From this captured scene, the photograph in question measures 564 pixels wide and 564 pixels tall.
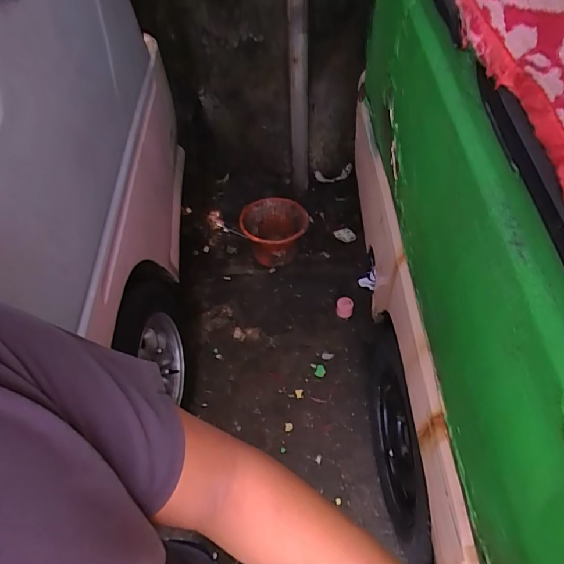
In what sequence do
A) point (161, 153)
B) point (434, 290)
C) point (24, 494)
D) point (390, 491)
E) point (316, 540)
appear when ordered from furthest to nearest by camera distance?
point (161, 153) → point (390, 491) → point (434, 290) → point (316, 540) → point (24, 494)

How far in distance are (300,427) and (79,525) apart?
1.216 m

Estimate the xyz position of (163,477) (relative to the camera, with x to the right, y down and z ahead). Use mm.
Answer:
(-83, 137, 295)

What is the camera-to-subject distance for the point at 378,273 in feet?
3.369

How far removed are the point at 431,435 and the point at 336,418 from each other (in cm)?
71.9

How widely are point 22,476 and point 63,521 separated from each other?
0.028 meters

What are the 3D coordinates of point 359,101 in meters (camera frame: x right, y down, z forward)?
(0.192, -0.446, 1.038)

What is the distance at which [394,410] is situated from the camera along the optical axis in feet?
3.648

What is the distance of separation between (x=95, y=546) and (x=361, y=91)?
3.403 ft

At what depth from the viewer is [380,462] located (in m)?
1.226

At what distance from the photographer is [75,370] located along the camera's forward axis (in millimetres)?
250

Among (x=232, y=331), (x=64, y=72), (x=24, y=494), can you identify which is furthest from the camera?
(x=232, y=331)

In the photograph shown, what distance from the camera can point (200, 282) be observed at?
171.3 cm

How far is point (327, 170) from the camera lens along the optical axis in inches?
72.99

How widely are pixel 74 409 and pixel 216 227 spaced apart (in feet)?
5.452

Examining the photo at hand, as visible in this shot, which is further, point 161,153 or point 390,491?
point 161,153

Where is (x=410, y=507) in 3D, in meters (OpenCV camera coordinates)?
(0.312, 0.550, 1.023)

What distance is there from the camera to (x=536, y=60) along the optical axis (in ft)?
1.224

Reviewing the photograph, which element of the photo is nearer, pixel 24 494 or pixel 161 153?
pixel 24 494

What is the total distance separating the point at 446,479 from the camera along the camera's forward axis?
0.613 m

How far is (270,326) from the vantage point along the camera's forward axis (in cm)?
155.2

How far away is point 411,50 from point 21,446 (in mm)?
693

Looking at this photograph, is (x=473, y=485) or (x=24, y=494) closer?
(x=24, y=494)
